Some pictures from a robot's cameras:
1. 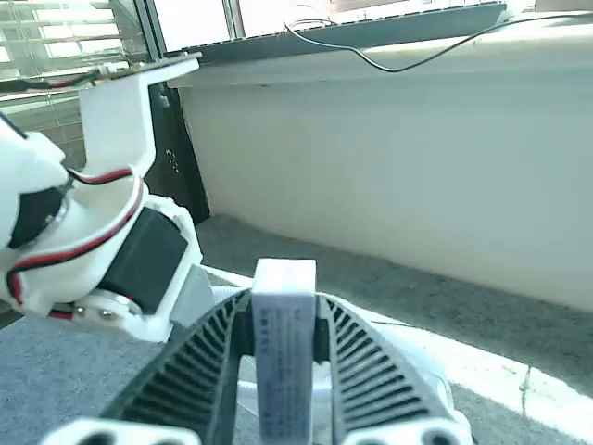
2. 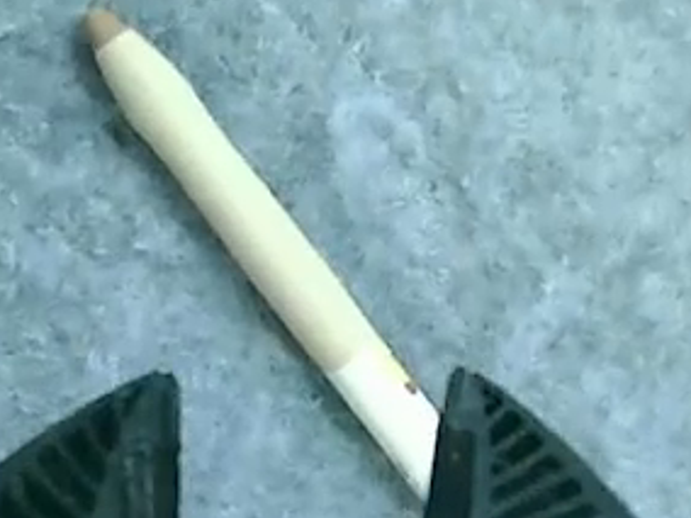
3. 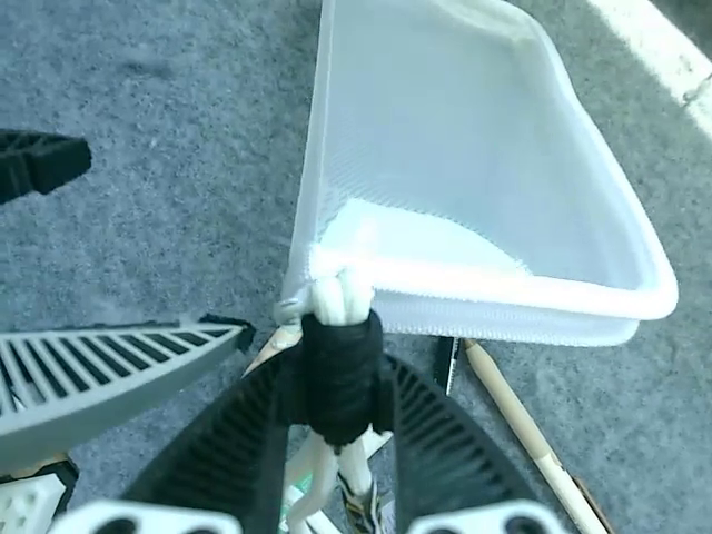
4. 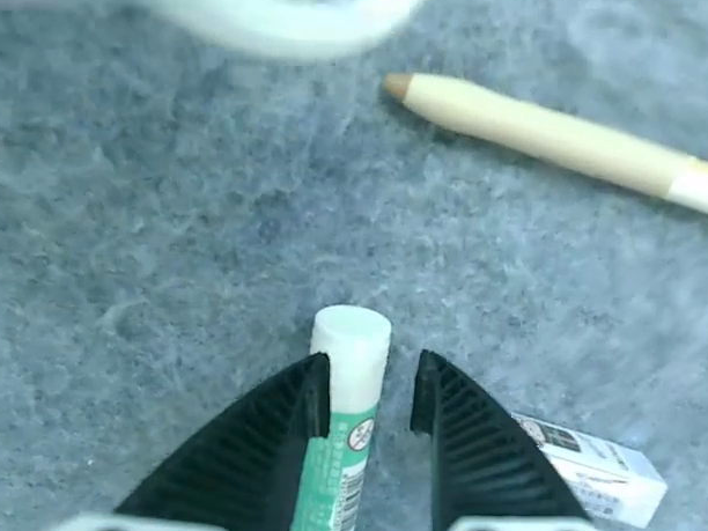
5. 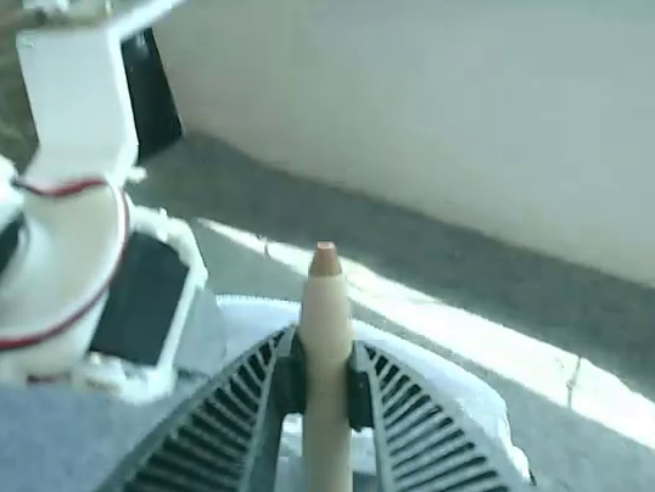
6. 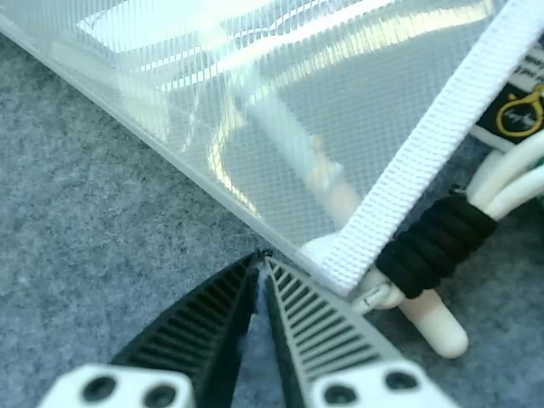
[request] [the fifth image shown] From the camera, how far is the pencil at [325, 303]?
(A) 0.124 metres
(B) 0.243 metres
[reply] A
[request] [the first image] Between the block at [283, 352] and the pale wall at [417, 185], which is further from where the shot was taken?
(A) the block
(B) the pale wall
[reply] B
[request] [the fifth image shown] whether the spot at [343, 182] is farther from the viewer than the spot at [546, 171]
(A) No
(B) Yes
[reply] B
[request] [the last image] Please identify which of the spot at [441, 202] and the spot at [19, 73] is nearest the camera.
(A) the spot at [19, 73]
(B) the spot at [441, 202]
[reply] B
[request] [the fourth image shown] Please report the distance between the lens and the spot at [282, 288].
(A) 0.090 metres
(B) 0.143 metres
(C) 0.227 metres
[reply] B
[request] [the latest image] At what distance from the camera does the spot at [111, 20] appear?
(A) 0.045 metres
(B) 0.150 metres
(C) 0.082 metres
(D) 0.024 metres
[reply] B
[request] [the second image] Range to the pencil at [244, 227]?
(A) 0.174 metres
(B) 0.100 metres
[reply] A
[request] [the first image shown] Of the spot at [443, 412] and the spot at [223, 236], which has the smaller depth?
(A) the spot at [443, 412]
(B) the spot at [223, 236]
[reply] A
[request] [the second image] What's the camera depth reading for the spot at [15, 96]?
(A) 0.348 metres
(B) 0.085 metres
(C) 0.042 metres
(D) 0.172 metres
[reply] D
